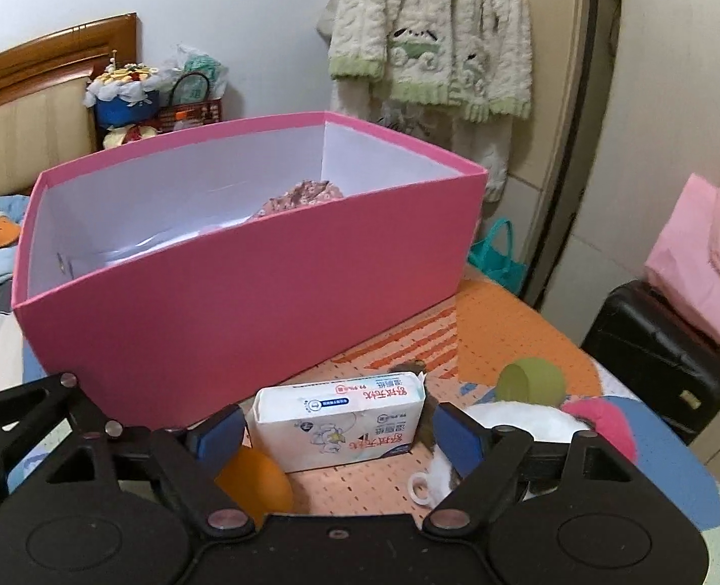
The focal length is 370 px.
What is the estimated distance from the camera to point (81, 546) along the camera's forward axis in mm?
36

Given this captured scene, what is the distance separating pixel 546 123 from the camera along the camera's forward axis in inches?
36.59

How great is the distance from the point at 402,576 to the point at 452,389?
19.4 cm

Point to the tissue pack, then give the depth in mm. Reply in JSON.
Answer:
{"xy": [339, 421], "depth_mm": 159}

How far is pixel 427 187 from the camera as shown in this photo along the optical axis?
8.29 inches

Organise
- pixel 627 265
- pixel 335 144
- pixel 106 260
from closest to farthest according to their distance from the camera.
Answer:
pixel 106 260 < pixel 335 144 < pixel 627 265

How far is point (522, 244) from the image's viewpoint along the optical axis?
1.128 metres

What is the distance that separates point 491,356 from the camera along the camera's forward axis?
25.6cm

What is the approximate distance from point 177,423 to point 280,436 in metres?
0.069

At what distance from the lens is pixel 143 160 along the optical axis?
268 millimetres

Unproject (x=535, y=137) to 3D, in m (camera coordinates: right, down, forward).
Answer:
(0.530, -0.474, 0.979)

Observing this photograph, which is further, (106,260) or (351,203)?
(106,260)

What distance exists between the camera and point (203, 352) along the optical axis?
0.167m

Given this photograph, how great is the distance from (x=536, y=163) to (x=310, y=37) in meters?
0.929

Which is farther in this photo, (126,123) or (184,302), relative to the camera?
(126,123)

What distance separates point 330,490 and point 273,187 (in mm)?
303

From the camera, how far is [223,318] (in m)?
0.164

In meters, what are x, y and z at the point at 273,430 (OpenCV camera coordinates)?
(-0.037, 0.059, 0.152)
